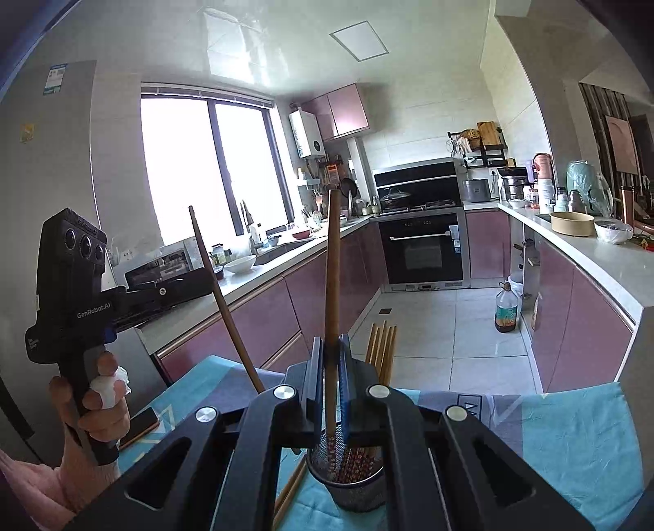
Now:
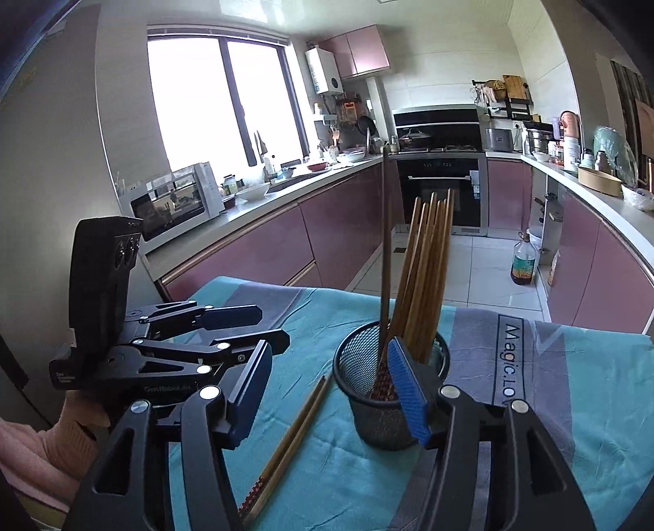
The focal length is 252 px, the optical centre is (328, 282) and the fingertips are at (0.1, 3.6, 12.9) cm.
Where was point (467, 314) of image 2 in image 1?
[430, 396]
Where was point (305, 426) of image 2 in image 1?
[290, 494]
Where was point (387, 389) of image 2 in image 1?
[351, 475]
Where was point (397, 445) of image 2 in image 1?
[366, 508]
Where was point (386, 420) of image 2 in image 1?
[354, 494]
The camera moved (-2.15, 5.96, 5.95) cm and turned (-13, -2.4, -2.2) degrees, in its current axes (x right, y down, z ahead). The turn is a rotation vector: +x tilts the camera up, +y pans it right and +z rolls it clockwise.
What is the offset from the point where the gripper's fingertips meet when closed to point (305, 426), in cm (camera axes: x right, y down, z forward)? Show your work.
In image 1: (290, 494)
Lens distortion: too large to triangulate
Depth ~ 22.9 cm
Right of the camera ~ -2.4 cm
Down from the camera ~ 14.9 cm
Offset = (right, down, depth) - fingertips = (-2.4, 14.9, 22.9) - (0.1, 3.6, 12.9) = (-2.5, 11.3, 10.0) cm
Would the fingertips close on that exact spot? no
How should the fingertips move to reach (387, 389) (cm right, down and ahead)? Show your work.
In image 1: (351, 475)
Lens distortion: noticeable, but triangulation still works here
With the camera's turn undone = (351, 475) rotated by (13, 2.4, 2.2) degrees = (353, 398)
Disparity in x = 353 - 387 = -34 px
Pixels from centre = 353 - 328 = 25 px
Depth = (focal length * move right - pixels from centre * move ahead) / disparity = (252 * (-2.15) - 25 * 5.95) / (-34) = (-541.8 - 148.75) / (-34) = -690.55 / (-34) = 20.3 cm
Right of the camera ~ 5.2 cm
Down from the camera ~ 9.4 cm
Offset = (right, down, depth) - fingertips = (5.2, 9.4, 20.3) - (0.1, 3.6, 12.9) = (5.1, 5.8, 7.4) cm
Would the fingertips close on that exact spot? no
